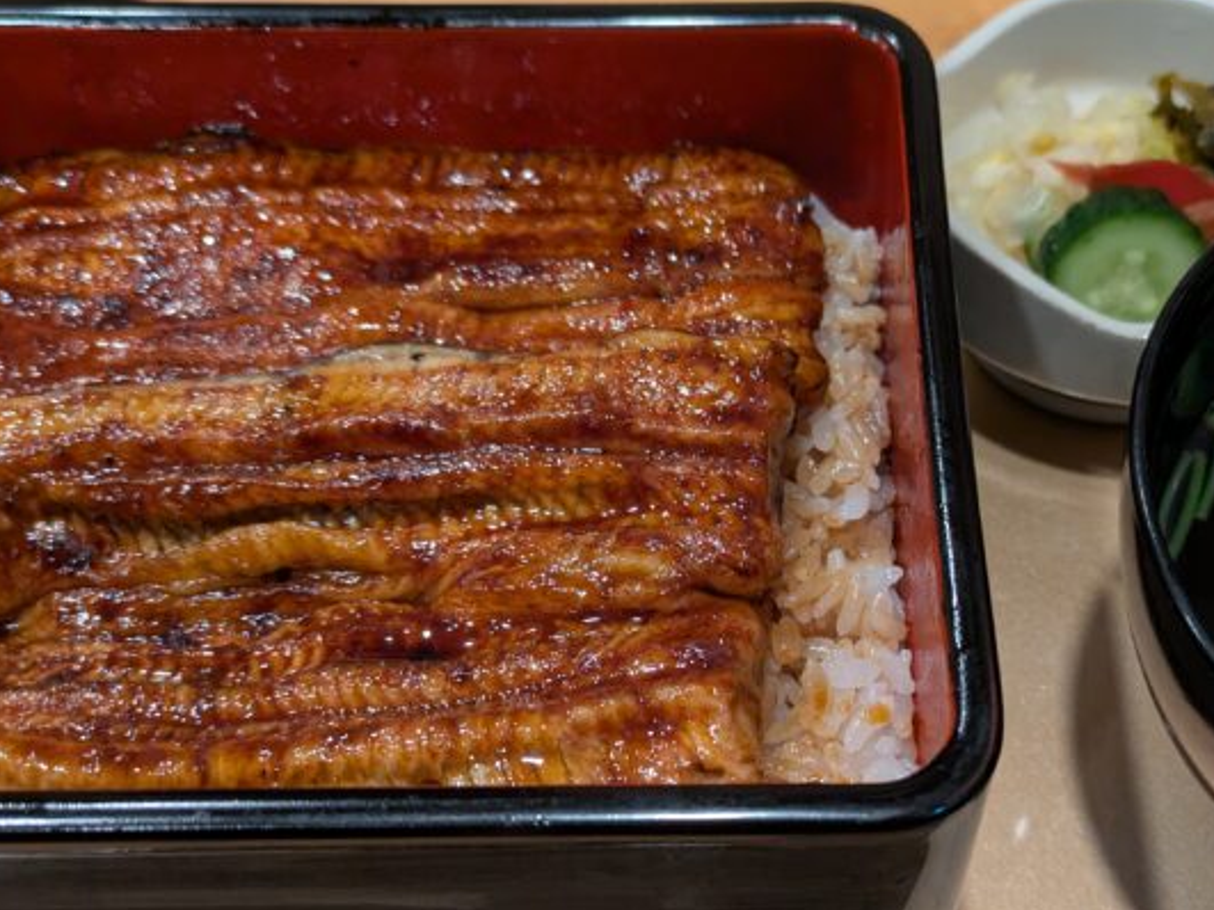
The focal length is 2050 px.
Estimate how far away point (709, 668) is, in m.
0.254
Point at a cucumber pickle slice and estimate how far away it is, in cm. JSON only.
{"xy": [1119, 250], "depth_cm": 31.9}
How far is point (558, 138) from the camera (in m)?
0.320
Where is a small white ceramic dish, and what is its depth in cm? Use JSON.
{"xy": [1109, 56], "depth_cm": 35.7}
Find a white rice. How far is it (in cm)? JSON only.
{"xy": [810, 636], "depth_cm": 28.1}
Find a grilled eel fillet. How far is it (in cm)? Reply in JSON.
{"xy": [355, 469], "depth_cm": 27.8}
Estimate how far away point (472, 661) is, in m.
0.262
